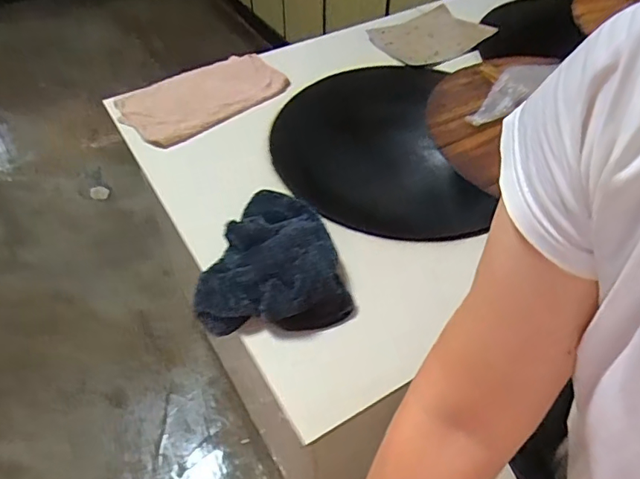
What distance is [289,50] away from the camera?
1096 mm

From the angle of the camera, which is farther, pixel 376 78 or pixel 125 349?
pixel 125 349

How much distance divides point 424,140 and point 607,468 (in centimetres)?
81.1

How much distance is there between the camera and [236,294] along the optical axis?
65.8 centimetres

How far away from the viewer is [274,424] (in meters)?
1.38

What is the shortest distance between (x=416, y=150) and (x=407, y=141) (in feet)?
0.09

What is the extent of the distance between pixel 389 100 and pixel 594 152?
83.8 cm

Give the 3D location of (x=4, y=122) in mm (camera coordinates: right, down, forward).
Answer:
(-1332, -494, 2144)

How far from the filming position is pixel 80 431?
4.457 ft

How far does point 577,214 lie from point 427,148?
2.625ft

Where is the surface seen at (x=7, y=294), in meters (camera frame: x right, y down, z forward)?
(-1.028, 0.182, 1.671)

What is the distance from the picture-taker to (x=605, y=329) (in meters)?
0.28

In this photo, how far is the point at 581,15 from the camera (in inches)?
46.63

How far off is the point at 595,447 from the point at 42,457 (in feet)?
4.62

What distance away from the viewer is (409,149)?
1024mm

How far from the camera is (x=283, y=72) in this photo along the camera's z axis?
104.6cm

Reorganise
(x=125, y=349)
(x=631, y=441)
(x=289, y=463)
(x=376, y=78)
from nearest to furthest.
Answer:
(x=631, y=441) → (x=376, y=78) → (x=289, y=463) → (x=125, y=349)

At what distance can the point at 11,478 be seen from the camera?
1288mm

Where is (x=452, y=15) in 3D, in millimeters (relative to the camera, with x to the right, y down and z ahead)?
(312, -525, 1193)

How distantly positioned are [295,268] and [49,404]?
1.11m

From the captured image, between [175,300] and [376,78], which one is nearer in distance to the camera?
[376,78]

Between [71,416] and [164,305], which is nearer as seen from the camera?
[71,416]

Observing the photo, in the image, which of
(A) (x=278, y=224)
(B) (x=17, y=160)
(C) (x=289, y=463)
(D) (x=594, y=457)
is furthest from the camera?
(B) (x=17, y=160)
